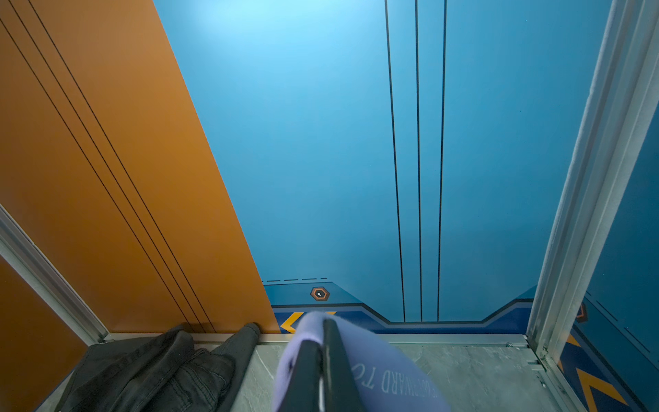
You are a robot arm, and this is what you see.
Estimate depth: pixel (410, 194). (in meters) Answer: 0.408 meters
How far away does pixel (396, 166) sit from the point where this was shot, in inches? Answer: 15.4 inches
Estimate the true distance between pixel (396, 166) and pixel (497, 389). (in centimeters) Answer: 42.0 centimeters
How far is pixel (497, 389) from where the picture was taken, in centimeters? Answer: 41.7 centimeters
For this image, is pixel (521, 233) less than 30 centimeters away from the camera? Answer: No
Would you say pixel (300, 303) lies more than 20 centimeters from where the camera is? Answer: Yes
